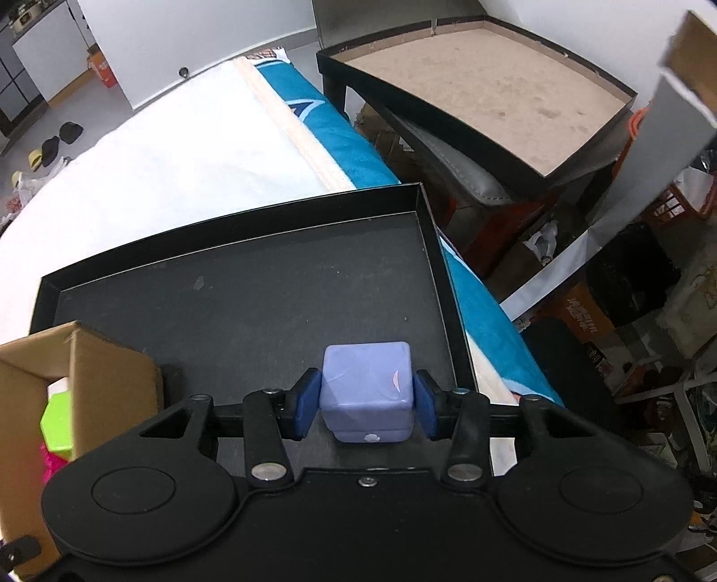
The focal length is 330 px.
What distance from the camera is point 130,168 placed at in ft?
0.964

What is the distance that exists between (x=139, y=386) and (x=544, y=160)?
389 mm

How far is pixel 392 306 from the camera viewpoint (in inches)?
8.80

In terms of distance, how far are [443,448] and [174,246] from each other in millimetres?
248

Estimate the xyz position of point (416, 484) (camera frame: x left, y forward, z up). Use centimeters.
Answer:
(-0.9, 5.4, -3.5)

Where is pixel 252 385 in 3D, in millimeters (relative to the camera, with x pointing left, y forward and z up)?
(77, 207, -59)

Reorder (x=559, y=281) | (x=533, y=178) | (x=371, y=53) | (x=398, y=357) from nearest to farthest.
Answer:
(x=398, y=357), (x=533, y=178), (x=371, y=53), (x=559, y=281)

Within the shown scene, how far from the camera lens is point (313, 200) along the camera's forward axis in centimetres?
22.1

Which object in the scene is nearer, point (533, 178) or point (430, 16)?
point (533, 178)

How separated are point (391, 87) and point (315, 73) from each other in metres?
0.956

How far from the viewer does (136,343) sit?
0.724 ft

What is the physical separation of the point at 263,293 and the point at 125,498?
0.646 feet

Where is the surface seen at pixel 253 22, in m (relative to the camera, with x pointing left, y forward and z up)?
(0.441, 0.905, 1.055)

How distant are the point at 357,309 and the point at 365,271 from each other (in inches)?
1.11

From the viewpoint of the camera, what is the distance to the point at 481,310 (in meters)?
0.226

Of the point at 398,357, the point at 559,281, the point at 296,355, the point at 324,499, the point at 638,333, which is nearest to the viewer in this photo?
the point at 324,499

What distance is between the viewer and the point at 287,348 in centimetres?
21.5

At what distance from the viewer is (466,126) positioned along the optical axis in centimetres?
25.8

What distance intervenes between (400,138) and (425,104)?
13.88 inches

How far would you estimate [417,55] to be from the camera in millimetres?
383

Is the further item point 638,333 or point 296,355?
point 638,333

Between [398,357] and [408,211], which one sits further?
[408,211]

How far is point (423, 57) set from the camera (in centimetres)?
38.0
